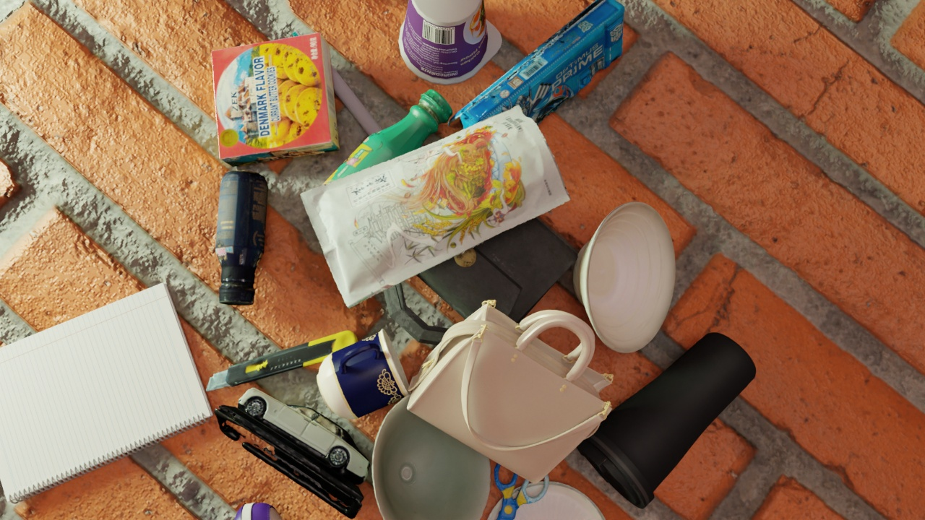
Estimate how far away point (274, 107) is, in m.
0.804
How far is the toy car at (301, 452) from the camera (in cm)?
76.0
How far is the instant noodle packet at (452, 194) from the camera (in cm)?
72.4
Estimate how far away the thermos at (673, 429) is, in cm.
76.8
